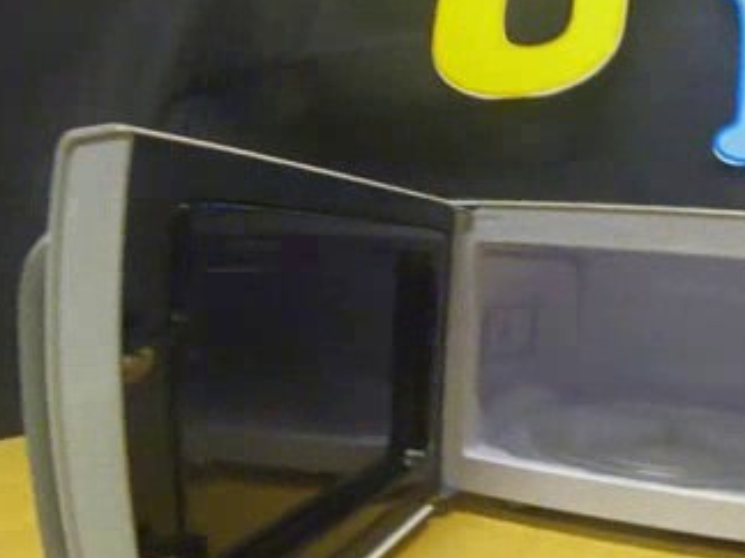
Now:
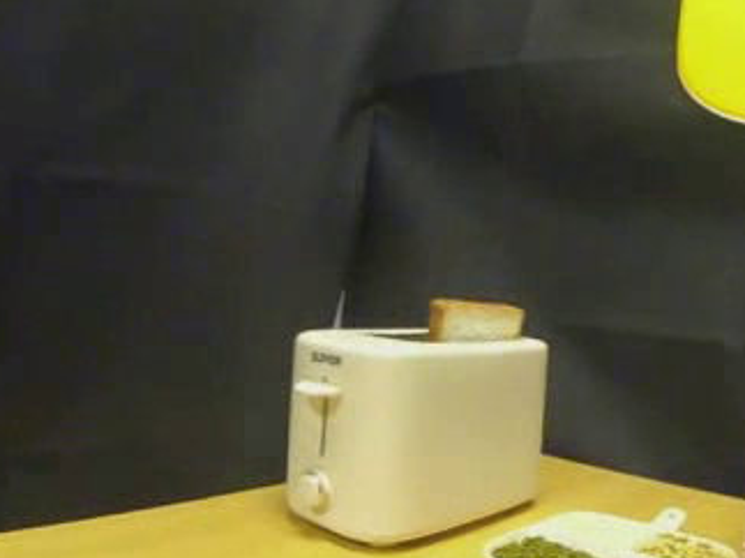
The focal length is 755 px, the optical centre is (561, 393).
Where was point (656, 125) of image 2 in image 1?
[414, 104]
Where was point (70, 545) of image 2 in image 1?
out of view
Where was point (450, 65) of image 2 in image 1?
[249, 59]
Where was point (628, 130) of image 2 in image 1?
[390, 109]
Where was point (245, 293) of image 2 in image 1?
hidden
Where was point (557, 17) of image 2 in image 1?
[336, 12]
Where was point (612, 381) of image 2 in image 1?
hidden
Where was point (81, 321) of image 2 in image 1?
out of view
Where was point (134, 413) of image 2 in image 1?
out of view
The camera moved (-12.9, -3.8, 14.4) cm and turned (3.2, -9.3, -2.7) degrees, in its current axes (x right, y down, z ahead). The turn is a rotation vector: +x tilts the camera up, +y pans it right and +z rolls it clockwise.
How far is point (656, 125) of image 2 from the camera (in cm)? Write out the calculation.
In image 1: (414, 104)
Lens distortion: too large to triangulate
Depth ≈ 77.5 cm
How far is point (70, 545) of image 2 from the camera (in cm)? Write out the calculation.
In image 1: out of view, so can't triangulate
Depth ≈ 42.6 cm
